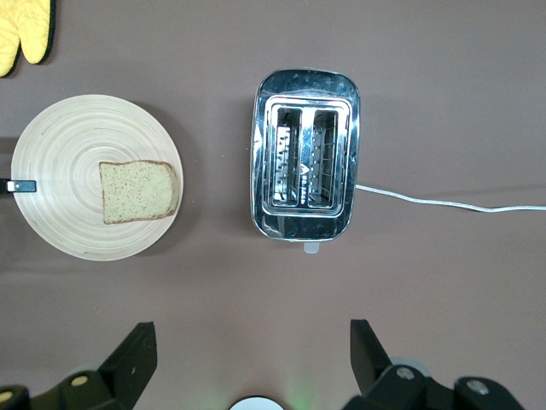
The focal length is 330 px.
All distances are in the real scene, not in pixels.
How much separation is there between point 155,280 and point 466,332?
68.6 cm

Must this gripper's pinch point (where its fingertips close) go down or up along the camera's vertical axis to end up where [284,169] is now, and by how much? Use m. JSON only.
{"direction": "up", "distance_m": 0.117}

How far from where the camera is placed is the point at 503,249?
2.295ft

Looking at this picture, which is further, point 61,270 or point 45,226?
point 61,270

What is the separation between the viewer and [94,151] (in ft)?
2.07

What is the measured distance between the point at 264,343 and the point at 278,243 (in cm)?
22.5

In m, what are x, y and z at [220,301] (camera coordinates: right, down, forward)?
(-0.115, 0.199, 0.695)

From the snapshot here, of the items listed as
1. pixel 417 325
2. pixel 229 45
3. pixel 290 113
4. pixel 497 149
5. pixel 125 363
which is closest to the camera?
pixel 125 363

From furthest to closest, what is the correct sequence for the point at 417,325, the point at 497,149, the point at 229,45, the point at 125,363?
1. the point at 417,325
2. the point at 497,149
3. the point at 229,45
4. the point at 125,363

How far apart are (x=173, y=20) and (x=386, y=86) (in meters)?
0.42

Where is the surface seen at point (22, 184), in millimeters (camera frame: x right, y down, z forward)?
(-462, -39, 598)

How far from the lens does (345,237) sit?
2.237ft

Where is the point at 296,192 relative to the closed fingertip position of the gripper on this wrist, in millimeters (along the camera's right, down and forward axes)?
(42, -80, 324)

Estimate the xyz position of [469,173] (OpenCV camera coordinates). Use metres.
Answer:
(0.398, -0.067, 0.671)

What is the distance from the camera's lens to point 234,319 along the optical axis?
2.302 feet

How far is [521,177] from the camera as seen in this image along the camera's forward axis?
67.7cm

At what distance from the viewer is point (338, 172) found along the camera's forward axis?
481 mm

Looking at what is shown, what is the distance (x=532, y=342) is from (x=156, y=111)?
0.95 metres

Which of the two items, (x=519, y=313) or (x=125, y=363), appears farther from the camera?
(x=519, y=313)

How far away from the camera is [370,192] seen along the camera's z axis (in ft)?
2.19

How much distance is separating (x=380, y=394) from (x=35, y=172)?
72.0cm

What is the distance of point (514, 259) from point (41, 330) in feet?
3.34

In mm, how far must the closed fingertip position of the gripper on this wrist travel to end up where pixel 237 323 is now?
576

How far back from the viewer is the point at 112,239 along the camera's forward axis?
2.102ft

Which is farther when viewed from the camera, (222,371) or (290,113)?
(222,371)

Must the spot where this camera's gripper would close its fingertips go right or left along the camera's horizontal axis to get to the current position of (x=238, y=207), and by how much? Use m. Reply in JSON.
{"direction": "left", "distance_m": 0.063}

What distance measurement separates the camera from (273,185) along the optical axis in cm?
48.1
